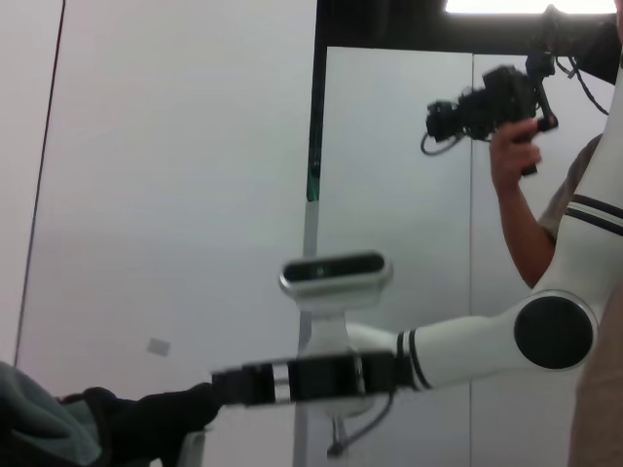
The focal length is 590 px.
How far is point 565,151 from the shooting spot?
1.586 m

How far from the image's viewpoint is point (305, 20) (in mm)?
961

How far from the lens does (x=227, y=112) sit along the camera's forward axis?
36.04 inches

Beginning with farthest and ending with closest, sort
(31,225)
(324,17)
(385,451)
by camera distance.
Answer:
(324,17) → (385,451) → (31,225)

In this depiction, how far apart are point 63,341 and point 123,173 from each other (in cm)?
25.2

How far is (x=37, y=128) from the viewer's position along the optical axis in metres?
0.852

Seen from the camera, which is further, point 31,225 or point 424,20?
point 424,20

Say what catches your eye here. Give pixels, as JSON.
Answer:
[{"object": "person", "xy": [515, 223]}]

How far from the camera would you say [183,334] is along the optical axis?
849 millimetres

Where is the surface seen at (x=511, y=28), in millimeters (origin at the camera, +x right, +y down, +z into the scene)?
(1744, -1762, 5067)

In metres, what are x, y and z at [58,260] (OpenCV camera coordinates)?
(-0.348, 0.034, 0.844)

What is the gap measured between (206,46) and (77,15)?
200 millimetres

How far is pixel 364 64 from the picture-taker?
64.15 inches

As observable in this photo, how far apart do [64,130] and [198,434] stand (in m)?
0.549

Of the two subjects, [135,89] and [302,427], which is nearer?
[135,89]

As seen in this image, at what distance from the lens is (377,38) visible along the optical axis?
17.661 feet

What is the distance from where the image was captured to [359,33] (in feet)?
17.603

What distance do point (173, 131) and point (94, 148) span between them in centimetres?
11.6
